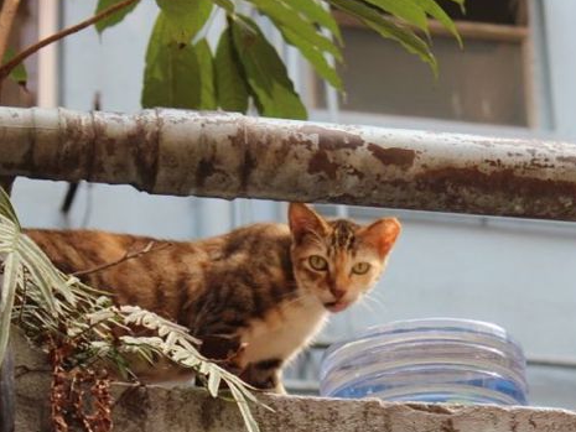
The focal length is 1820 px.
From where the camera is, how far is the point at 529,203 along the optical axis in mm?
2780

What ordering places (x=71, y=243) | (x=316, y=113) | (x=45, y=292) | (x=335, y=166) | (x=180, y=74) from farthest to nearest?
(x=316, y=113) > (x=71, y=243) > (x=180, y=74) > (x=335, y=166) > (x=45, y=292)

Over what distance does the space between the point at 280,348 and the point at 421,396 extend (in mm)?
1067

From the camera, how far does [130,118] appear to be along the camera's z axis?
2.71 meters

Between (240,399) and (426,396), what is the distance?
1.15 meters

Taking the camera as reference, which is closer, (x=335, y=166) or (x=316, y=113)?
(x=335, y=166)

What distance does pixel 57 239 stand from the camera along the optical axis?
4.40 metres

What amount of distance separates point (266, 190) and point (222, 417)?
0.45m

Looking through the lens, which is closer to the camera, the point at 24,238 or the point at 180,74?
the point at 24,238

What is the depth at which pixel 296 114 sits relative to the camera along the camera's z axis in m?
3.59

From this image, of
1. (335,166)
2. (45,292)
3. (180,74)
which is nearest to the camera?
(45,292)

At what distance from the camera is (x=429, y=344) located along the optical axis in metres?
3.76

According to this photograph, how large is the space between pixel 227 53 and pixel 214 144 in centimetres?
97

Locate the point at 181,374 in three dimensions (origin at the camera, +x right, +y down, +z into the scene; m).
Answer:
(-0.20, 0.30, 3.48)

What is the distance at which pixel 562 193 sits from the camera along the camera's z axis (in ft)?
9.14

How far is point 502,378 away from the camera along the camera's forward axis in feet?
12.1

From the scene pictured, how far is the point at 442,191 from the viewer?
2.76 metres

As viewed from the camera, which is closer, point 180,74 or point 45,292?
point 45,292

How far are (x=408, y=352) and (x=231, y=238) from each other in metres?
1.08

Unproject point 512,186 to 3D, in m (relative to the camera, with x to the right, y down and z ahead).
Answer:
(0.34, -0.05, 2.77)

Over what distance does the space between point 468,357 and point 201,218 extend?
14.6 ft

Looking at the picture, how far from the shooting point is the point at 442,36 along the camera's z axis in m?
9.19

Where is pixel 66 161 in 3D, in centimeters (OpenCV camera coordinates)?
(-33, -8, 269)
